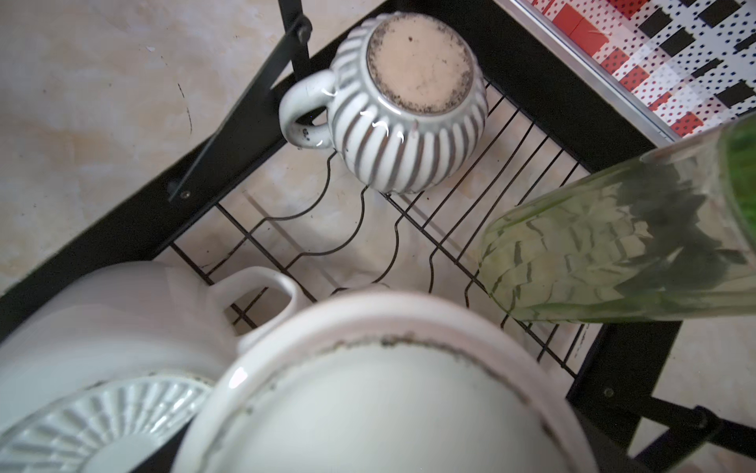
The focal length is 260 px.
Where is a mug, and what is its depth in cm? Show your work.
Position in the image: (400, 91)
Opposite edges: (337, 49), (453, 171)
Size in the image = √((453 - 337)² + (171 - 49)²) = 168 px
Physical size ≈ 9.6 cm
Depth = focal length · physical size / size in the image = 260 · 9.6 / 168 = 14.9 cm
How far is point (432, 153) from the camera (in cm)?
15.1
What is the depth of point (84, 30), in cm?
23.0
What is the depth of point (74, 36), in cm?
22.8
